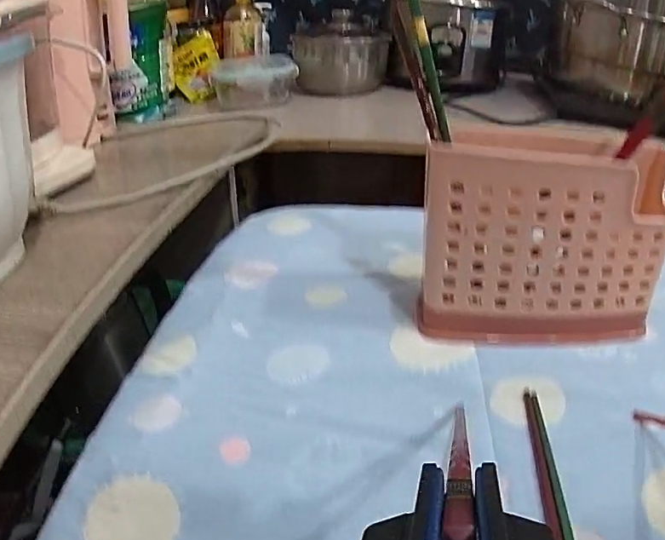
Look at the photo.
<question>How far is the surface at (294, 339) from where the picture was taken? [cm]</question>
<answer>Approx. 39.2 cm</answer>
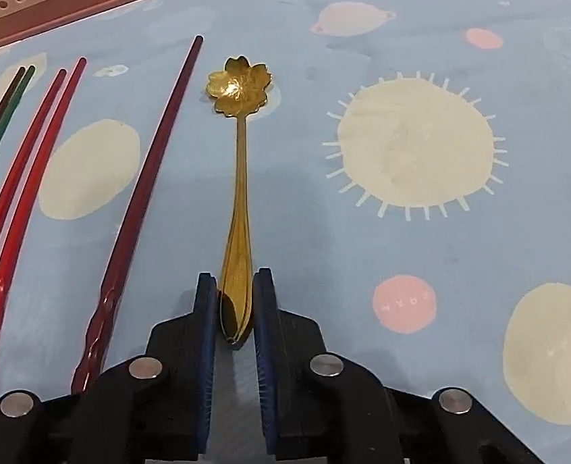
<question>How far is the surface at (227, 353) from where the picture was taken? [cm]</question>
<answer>Approx. 12.4 cm</answer>
